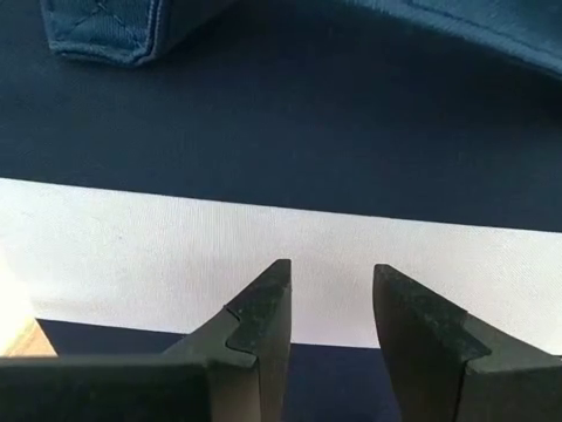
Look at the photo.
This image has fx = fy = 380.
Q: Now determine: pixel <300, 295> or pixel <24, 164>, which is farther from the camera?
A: That's pixel <300, 295>.
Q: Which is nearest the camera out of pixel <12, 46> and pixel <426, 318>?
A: Looks like pixel <426, 318>.
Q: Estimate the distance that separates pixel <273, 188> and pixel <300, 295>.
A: 1.8 inches
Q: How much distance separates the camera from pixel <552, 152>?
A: It's 3.9 inches away.
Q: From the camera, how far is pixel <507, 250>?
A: That's 4.7 inches.
